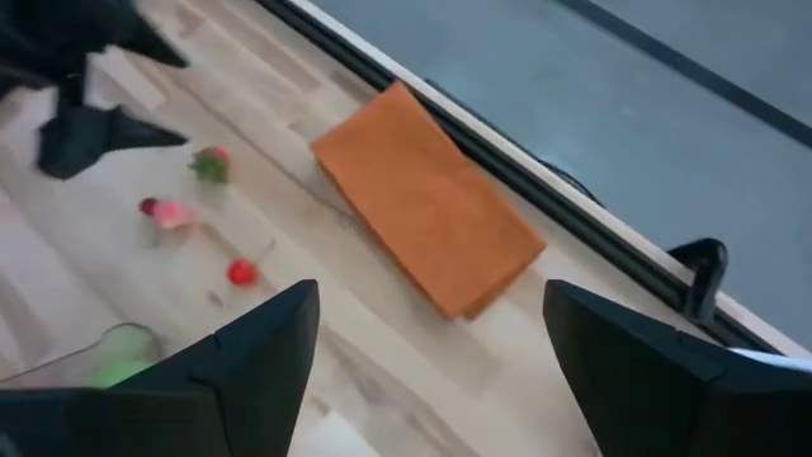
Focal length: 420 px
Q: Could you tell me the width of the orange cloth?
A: Best guess: 12.6cm.
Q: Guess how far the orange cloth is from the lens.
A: I'd estimate 41.4cm.
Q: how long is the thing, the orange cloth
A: I'd say 23.1cm.
